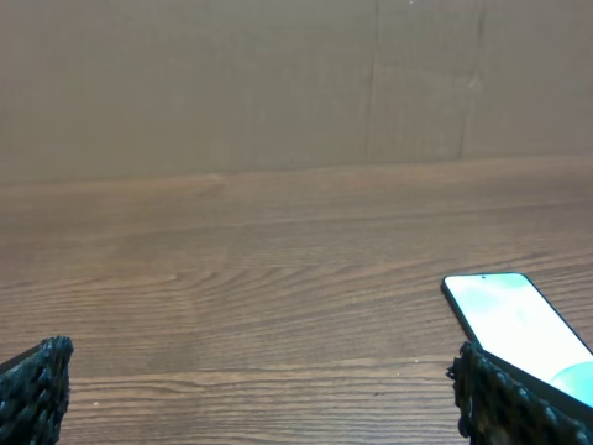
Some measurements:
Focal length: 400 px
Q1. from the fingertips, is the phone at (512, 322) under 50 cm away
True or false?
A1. True.

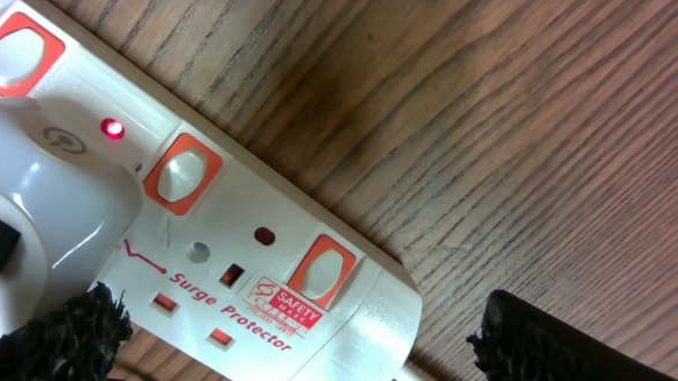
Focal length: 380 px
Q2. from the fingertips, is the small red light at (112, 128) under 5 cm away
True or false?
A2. False.

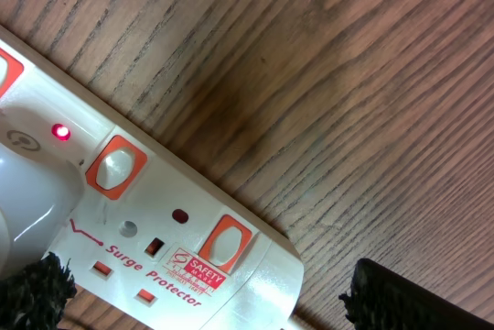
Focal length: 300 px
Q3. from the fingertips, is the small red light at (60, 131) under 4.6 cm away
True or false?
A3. False.

